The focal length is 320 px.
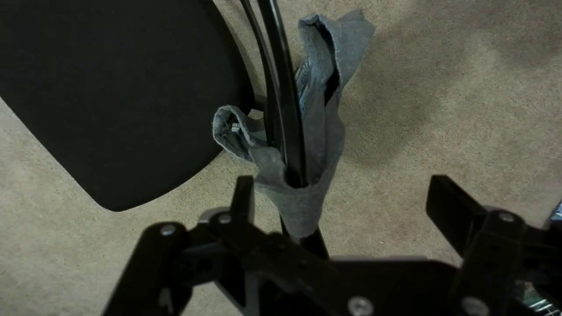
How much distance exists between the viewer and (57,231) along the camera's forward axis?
4.476ft

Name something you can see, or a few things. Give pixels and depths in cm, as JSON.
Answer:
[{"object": "seat", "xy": [119, 96], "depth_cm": 57.6}]

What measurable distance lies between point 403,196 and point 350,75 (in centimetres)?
86.6

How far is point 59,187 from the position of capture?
4.193 ft

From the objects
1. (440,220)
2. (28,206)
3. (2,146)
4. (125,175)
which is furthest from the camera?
(28,206)

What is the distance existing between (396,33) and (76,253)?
1.53 m

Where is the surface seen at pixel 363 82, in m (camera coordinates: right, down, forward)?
(0.255, -0.241, 1.018)

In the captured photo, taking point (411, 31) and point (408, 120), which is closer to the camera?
point (411, 31)

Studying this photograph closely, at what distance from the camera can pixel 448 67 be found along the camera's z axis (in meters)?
0.97

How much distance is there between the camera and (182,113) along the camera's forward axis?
0.59 m

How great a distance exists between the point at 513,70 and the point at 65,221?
172.0 centimetres

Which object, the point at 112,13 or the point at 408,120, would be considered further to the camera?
the point at 408,120

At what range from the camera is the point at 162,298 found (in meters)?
0.08

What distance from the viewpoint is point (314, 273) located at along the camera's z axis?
0.265 feet

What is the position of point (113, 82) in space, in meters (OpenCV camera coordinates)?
(-0.298, -0.133, 0.565)

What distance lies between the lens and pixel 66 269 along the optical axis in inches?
56.81

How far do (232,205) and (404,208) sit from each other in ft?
3.84

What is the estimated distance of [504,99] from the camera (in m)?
0.99
